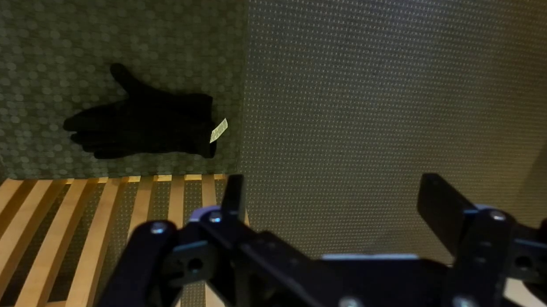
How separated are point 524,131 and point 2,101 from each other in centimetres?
223.0

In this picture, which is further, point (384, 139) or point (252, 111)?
point (384, 139)

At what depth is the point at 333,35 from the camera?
4.309ft

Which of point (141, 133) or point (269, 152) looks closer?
point (141, 133)

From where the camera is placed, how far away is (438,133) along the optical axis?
1.664m

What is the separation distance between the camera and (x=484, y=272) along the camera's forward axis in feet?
0.265

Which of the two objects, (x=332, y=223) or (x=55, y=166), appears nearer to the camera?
(x=55, y=166)

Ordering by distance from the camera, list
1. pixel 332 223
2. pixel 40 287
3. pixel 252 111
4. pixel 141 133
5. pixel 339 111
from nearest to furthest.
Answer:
pixel 40 287
pixel 141 133
pixel 252 111
pixel 339 111
pixel 332 223

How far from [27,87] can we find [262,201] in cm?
118.5

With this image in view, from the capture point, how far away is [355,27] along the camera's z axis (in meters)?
1.320

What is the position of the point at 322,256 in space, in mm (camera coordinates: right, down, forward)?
(286, 603, 1884)

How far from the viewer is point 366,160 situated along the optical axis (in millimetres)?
1646

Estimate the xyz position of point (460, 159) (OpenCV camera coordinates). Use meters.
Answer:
(1.032, 0.033, 1.781)

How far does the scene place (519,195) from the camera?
6.679ft

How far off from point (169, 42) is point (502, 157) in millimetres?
1974

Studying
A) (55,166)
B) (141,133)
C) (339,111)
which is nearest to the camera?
(141,133)

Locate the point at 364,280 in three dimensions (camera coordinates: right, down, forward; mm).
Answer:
(25, 34, 87)

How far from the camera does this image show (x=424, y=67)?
147.4 cm

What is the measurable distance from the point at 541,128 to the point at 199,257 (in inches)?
90.25

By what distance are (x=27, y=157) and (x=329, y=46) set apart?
1097 mm

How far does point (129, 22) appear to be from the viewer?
0.544 metres

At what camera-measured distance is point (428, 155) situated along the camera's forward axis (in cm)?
171.7

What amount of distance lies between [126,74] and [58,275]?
365 mm
